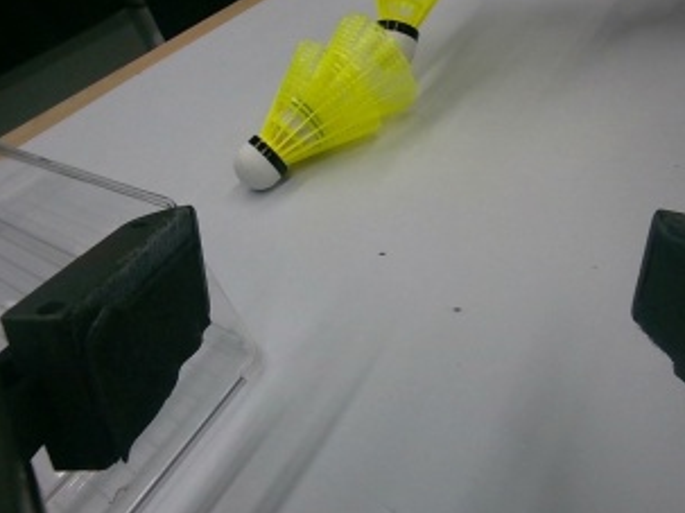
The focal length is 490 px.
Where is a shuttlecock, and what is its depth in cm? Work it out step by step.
Location: (349, 84)
Edges: (291, 64), (336, 145)
Apparent span = sqrt((336 - 291)^2 + (145 - 64)^2) = 93 px
Actual span ≈ 5.0 cm
Distance from the camera = focal length * actual span / apparent span = 490 * 5.0 / 93 = 26.3 cm
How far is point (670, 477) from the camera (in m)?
0.141
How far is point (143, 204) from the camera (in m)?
0.155
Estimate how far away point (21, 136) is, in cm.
43.7
